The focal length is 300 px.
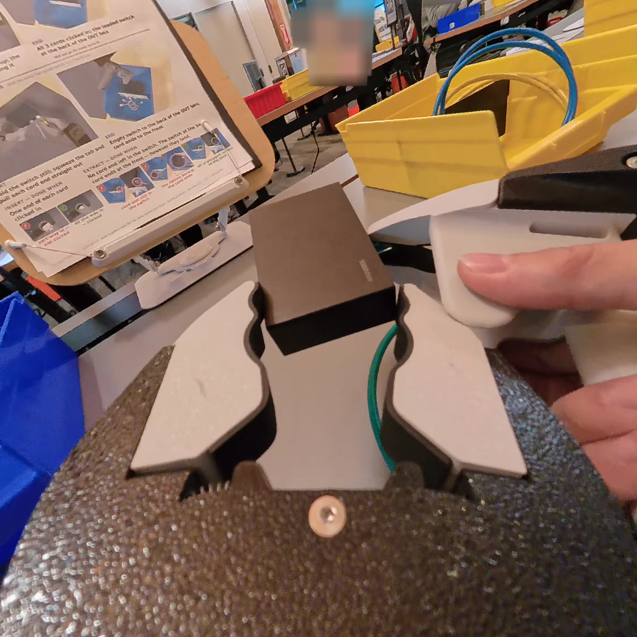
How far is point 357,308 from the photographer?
122mm

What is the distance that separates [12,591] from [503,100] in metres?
0.586

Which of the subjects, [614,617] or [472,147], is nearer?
[614,617]

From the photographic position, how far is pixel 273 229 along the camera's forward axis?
153 millimetres

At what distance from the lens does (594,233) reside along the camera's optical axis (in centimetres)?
10.1

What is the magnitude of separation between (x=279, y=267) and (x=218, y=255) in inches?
16.44

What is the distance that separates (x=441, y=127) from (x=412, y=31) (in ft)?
13.898

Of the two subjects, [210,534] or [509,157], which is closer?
[210,534]

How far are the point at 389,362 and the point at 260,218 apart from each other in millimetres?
140

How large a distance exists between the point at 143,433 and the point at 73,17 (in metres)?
0.551

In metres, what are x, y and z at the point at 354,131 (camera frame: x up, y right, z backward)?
(0.274, 0.052, -0.428)

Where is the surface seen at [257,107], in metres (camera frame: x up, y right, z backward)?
(1.160, -0.333, -1.629)

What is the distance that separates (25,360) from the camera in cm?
28.5

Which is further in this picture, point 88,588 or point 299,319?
point 299,319

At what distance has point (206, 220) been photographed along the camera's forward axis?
2.773m

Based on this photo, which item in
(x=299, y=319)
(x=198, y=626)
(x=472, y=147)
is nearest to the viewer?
(x=198, y=626)

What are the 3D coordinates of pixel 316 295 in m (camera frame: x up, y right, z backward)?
(0.009, -0.001, -0.122)

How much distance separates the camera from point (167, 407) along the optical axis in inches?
2.89

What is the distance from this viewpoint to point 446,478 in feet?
0.209

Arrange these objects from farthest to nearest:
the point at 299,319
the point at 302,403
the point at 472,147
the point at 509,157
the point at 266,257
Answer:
1. the point at 509,157
2. the point at 472,147
3. the point at 302,403
4. the point at 266,257
5. the point at 299,319

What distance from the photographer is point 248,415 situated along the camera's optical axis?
0.071 meters

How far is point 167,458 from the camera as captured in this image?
0.208 ft

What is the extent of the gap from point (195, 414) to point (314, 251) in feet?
0.290
